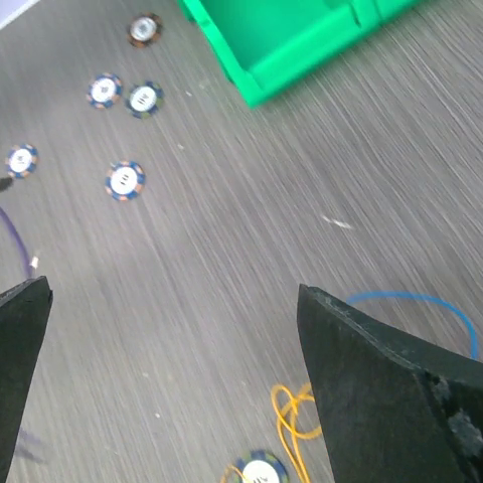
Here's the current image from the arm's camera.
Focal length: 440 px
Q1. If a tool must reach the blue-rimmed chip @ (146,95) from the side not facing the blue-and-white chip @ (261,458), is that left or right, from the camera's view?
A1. left

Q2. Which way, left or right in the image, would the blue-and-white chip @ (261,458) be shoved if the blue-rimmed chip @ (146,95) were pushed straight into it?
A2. right

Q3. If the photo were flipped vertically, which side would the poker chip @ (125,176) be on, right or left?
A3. left

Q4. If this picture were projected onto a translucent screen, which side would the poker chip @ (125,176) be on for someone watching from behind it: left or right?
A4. right

